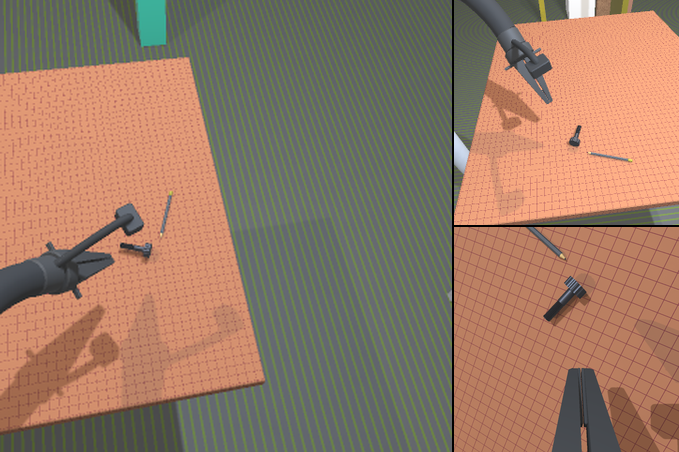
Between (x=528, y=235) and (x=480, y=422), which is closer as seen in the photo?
(x=528, y=235)

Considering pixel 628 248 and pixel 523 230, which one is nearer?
pixel 628 248

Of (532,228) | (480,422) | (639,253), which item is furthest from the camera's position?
(480,422)

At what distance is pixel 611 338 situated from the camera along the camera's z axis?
22.5cm

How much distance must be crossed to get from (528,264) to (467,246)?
10.8 cm

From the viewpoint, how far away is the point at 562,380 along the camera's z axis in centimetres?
24.6

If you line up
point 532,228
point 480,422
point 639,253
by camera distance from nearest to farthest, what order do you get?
point 639,253, point 532,228, point 480,422

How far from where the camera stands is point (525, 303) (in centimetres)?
25.1

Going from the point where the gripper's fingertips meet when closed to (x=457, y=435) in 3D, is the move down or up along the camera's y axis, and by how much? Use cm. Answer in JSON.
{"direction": "down", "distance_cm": 14.4}

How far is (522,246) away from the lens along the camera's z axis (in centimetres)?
24.5

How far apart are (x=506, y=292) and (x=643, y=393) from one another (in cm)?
23.7

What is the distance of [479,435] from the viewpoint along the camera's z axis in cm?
28.8

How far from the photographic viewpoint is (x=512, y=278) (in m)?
0.253

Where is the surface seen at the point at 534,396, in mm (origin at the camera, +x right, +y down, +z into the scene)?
(-48, 85, 258)

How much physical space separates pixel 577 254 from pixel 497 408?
10.20 inches

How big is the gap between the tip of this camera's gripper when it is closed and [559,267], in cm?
16.2

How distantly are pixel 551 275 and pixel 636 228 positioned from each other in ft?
0.389

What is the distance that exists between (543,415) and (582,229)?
10.39 inches

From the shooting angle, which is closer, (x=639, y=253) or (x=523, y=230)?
(x=639, y=253)

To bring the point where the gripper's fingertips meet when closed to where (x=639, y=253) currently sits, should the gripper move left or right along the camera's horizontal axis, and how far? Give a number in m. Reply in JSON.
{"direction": "right", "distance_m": 0.079}

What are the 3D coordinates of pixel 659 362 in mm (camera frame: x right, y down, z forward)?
(115, 29, 214)

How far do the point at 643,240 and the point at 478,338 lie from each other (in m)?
0.269

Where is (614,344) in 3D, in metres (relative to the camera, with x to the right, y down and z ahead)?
(0.062, 0.006, 0.225)

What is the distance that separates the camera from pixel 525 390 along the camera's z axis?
0.261 meters

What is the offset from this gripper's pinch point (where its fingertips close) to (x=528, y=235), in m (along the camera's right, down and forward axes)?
(-0.063, -0.170, 0.111)

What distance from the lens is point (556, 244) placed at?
23.3 cm

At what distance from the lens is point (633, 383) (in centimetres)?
22.3
